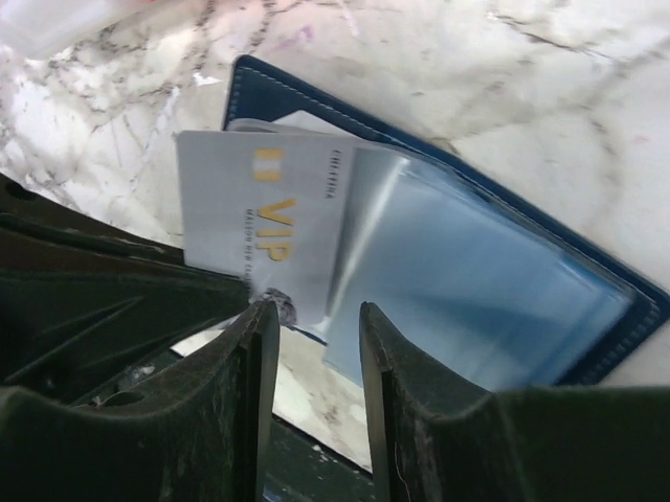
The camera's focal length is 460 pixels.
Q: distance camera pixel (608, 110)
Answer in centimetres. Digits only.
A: 11.9
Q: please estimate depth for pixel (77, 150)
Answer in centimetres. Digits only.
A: 31.6
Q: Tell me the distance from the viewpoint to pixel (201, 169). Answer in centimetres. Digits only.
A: 13.9
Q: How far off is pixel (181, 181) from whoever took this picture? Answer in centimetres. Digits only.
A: 14.0
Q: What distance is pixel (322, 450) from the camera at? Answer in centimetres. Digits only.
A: 23.9
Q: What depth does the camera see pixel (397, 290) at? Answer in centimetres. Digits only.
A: 16.2
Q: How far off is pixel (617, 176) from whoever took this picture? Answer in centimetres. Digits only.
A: 12.2
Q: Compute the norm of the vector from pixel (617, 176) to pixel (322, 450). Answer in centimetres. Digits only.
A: 19.1
